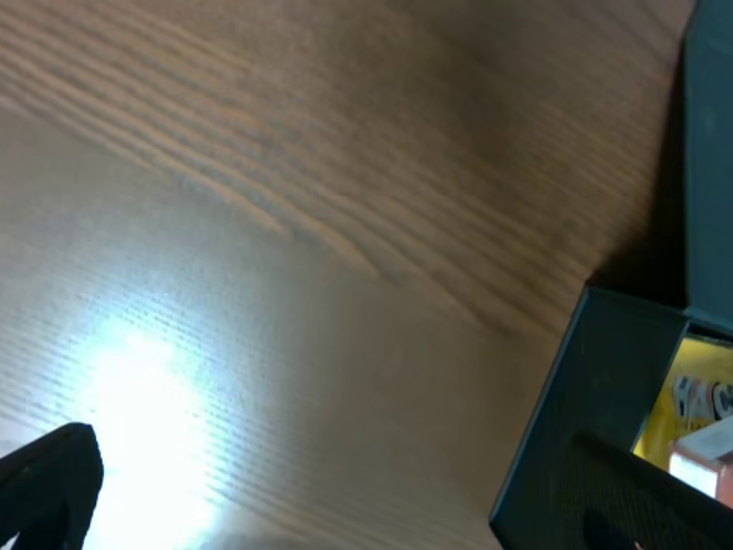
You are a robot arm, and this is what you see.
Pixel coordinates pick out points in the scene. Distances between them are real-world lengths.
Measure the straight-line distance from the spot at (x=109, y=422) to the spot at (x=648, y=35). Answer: 409 mm
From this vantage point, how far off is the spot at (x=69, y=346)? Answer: 282 mm
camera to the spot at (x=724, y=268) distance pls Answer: 272 mm
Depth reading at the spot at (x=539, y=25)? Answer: 304 mm
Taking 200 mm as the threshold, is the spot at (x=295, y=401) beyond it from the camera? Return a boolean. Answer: true
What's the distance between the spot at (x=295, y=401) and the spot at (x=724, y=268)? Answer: 249 mm
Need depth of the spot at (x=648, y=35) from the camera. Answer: 318 mm
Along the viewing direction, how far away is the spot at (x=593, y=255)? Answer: 336 mm
